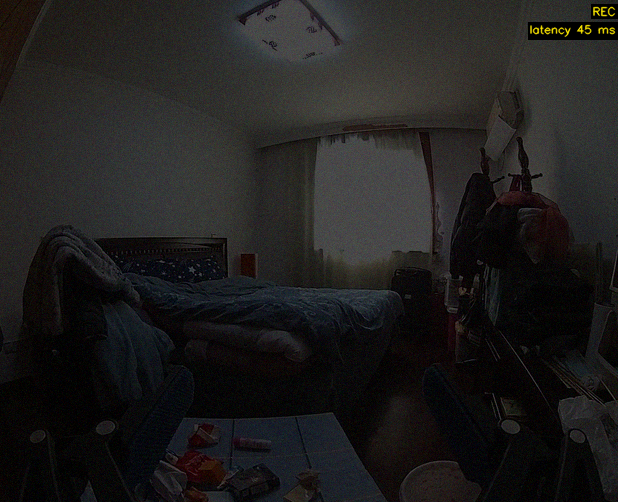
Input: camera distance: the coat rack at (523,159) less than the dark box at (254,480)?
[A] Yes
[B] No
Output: [B] No
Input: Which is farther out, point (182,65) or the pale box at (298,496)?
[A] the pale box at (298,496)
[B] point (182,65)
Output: [B] point (182,65)
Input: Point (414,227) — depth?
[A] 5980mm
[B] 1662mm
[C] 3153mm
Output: [C] 3153mm
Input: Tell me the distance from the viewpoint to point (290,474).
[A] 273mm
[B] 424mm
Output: [B] 424mm
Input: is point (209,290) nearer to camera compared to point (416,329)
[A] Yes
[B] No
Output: [A] Yes
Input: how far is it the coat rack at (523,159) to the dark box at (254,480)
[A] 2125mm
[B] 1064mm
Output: [A] 2125mm
